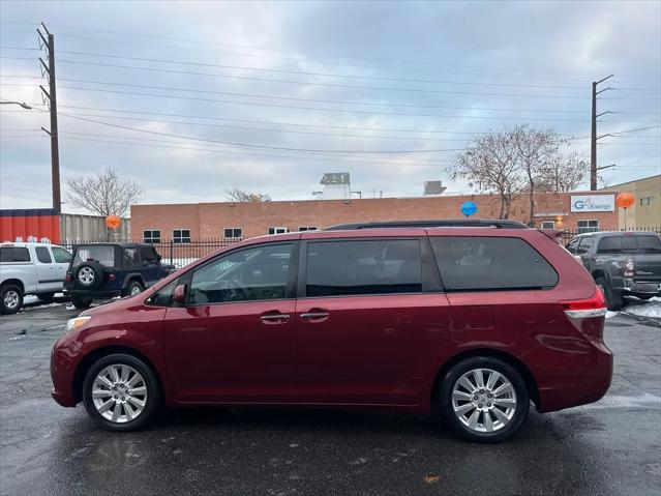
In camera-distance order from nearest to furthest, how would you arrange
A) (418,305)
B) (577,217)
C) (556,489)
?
(556,489), (418,305), (577,217)

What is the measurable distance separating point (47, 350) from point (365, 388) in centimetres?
643

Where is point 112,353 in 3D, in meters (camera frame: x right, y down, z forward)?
(-1.98, 0.96, 4.56)

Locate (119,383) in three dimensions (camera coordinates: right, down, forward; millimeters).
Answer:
(-1898, 1219, 4537)

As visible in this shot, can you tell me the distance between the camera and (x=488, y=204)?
36.1 m

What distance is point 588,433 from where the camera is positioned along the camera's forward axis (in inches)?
177

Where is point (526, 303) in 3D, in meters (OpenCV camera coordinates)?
(1.62, 0.46, 4.17)

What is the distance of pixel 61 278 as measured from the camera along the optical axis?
14.6 m

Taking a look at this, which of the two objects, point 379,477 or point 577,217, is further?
point 577,217

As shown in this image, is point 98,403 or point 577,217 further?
point 577,217

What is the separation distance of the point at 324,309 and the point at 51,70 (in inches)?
935

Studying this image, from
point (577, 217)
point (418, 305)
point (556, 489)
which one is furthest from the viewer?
point (577, 217)

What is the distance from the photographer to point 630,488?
349 cm

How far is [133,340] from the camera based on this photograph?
14.6 feet

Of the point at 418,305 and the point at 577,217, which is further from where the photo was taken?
the point at 577,217

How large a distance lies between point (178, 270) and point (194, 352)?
31.2 inches

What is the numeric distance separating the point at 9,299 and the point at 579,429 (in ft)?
44.1

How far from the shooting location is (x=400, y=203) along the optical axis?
37901mm

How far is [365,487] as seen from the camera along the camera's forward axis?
11.5ft

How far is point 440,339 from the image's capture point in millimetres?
4163

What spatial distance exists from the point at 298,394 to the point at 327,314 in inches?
29.4

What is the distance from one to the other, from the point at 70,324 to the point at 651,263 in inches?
470

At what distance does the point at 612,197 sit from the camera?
35.4 metres
